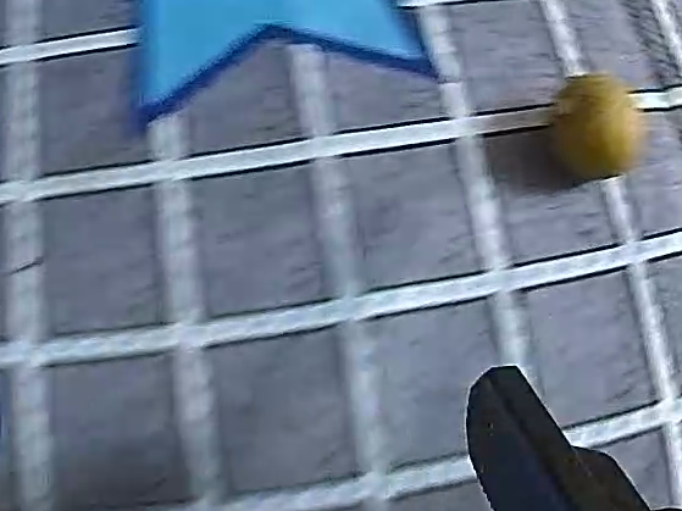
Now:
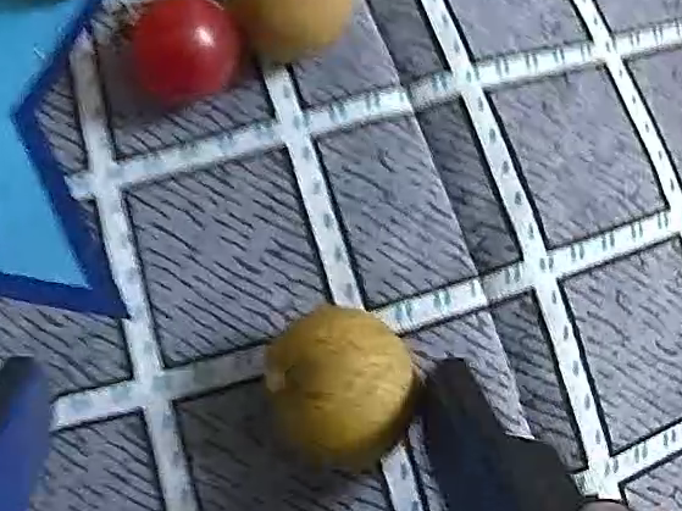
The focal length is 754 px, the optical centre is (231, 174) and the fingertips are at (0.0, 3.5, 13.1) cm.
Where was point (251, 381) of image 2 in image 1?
[531, 128]
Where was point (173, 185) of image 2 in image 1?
[471, 7]
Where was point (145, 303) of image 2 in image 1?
[461, 73]
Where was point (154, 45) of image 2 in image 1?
out of view
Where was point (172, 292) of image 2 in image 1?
[477, 69]
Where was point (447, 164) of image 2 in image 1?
[637, 22]
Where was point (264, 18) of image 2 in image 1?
out of view
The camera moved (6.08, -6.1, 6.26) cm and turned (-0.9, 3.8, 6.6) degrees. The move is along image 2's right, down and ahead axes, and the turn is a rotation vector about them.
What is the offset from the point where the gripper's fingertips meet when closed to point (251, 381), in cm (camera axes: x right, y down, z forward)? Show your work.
Same point in image 1: (531, 128)
Lens distortion: large, but it mostly cancels out here
With the camera's turn undone = (531, 128) rotated by (0.9, -3.8, -6.6) degrees = (467, 87)
Shift in y = 87 - 381 = -294 px
Pixels from centre = 87 - 174 = -87 px
Depth = (focal length × move down - pixels from centre × move ahead) / shift = (754 × (-6.1) - (-87) × 6.26) / (-294) = (-4599.4 - (-544.62)) / (-294) = -4054.78 / (-294) = 13.8 cm
Right of the camera = (x - centre x) × depth / focal length = (251 - 231) × 13.8 / 754 = 0.4 cm
Down from the camera = (y - centre y) × depth / focal length = (381 - 174) × 13.8 / 754 = 3.8 cm
Offset = (right, down, depth) - fingertips = (0.4, 3.8, 13.8) - (0.0, 3.5, 13.1) = (0.4, 0.3, 0.7) cm
Would the fingertips close on that exact spot? maybe
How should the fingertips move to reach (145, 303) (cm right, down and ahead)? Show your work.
Same point in image 1: (461, 73)
Lens distortion: small
With the camera's turn undone = (461, 73) rotated by (0.9, -3.8, -6.6) degrees = (394, 40)
Shift in y = 40 - 303 = -263 px
Pixels from centre = 40 - 174 = -134 px
Depth = (focal length × move down - pixels from centre × move ahead) / shift = (754 × (-6.1) - (-134) × 6.26) / (-263) = (-4599.4 - (-838.84)) / (-263) = -3760.56 / (-263) = 14.3 cm
Right of the camera = (x - centre x) × depth / focal length = (145 - 231) × 14.3 / 754 = -1.6 cm
Down from the camera = (y - centre y) × depth / focal length = (303 - 174) × 14.3 / 754 = 2.4 cm
Offset = (right, down, depth) - fingertips = (-1.6, 2.4, 14.3) - (0.0, 3.5, 13.1) = (-1.6, -1.1, 1.2) cm
Would the fingertips close on that exact spot? maybe
